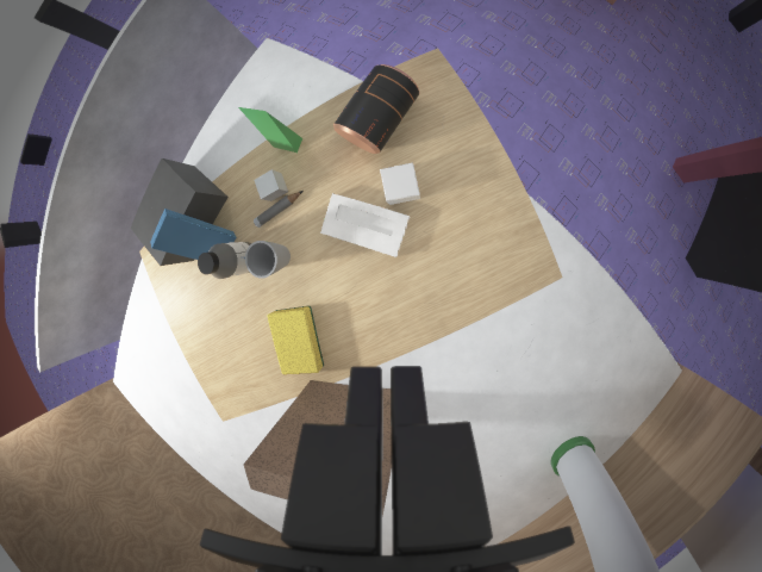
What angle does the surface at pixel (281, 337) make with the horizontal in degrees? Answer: 0
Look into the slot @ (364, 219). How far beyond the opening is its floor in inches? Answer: 0.2
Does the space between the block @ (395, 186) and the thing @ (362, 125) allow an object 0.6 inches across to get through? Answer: yes
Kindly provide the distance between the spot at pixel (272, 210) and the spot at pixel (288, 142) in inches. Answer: 4.1
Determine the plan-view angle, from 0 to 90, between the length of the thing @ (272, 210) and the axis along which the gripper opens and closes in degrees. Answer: 28
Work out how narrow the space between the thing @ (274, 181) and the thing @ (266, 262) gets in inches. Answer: 2.6
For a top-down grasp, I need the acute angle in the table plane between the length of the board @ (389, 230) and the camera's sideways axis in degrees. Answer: 18
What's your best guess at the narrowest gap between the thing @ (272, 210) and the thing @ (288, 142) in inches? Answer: 2.5
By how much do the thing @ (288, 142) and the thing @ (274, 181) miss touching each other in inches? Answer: 1.5
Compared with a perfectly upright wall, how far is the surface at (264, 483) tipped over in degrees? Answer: 90
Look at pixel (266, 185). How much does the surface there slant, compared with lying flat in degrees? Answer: 0
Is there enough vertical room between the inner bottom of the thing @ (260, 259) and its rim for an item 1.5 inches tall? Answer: yes
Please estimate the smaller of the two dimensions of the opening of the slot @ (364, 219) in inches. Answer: 0.8
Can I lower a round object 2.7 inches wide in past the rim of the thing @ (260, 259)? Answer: no
